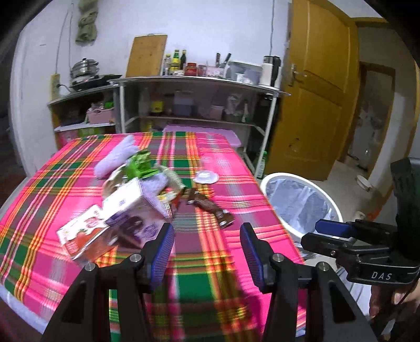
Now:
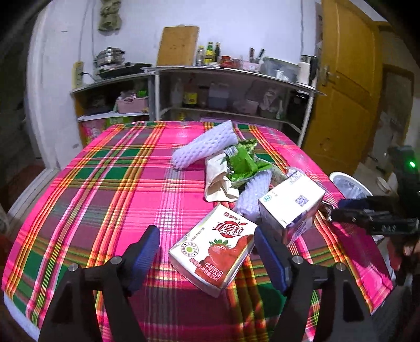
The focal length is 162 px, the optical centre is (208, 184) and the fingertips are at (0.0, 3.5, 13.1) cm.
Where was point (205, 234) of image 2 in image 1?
[78, 224]
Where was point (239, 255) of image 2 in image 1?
[89, 239]
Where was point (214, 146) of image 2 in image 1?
[117, 159]
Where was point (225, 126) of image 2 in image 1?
[125, 141]
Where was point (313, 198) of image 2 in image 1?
[130, 200]
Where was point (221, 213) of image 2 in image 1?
[92, 211]
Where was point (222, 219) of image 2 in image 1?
[91, 215]
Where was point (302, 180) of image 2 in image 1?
[132, 184]
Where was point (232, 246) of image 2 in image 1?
[88, 233]
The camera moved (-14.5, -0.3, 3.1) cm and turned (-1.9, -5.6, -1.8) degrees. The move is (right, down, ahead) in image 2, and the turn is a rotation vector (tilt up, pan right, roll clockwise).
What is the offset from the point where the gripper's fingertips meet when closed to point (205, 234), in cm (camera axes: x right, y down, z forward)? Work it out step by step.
Same point in image 1: (78, 224)
Lens distortion: too large to triangulate
Estimated depth ≈ 13.3 cm
Right of the camera ≈ -0.2 cm
Down from the camera ≈ 4.3 cm
From the fingertips = (right, down, depth) − fingertips = (-0.2, 4.3, 13.3) − (0.0, 3.5, 13.1) = (-0.2, 0.8, 0.2) cm
Is that point where the fingertips would close? yes
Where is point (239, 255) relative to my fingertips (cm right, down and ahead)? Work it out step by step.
Same point in image 1: (89, 239)
Lens distortion: too large to triangulate
Estimated depth ≈ 11.9 cm
Right of the camera ≈ 2.5 cm
Down from the camera ≈ 5.7 cm
From the fingertips = (right, down, depth) − fingertips = (2.5, 5.7, 11.9) − (0.0, 3.5, 13.1) = (2.5, 2.2, -1.2) cm
Is that point where the fingertips would close? no
